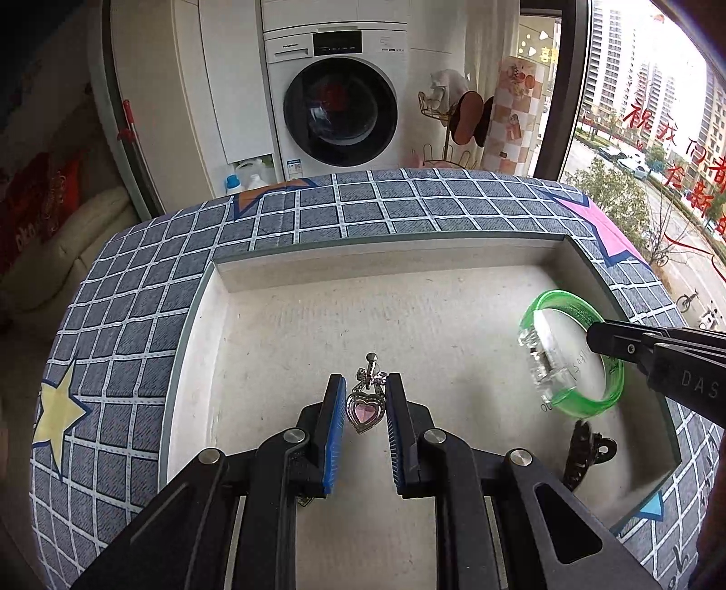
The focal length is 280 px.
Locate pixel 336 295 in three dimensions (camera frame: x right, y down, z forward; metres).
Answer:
(-0.021, -0.011, 0.196)

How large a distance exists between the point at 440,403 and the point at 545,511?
0.102 m

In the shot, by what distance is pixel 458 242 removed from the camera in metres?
0.194

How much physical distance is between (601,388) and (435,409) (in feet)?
0.421

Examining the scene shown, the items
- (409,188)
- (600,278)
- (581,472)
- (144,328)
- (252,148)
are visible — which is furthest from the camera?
(252,148)

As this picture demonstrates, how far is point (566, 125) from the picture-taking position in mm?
691

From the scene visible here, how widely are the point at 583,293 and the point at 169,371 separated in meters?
0.326

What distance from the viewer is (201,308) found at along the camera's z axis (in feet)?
0.528

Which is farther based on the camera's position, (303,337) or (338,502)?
(303,337)

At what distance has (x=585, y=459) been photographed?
0.098 metres

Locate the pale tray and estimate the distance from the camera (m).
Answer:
(453,291), 0.197 m

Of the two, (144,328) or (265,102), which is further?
(265,102)

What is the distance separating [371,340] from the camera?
17.3 centimetres

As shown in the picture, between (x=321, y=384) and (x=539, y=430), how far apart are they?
13.2 cm

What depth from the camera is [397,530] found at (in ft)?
0.341

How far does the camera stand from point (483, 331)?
0.174 meters

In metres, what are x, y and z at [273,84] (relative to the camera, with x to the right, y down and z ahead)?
(-0.389, -0.952, 0.848)

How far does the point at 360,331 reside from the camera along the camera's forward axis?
17.7cm
